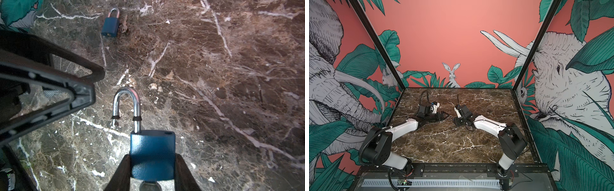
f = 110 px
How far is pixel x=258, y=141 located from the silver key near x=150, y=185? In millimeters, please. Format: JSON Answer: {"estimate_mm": 158}
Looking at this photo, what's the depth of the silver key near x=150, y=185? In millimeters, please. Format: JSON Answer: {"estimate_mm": 86}
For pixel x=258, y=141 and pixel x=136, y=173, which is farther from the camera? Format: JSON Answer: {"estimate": "pixel x=258, y=141"}
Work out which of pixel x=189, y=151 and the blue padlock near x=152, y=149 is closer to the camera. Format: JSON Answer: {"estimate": "blue padlock near x=152, y=149"}
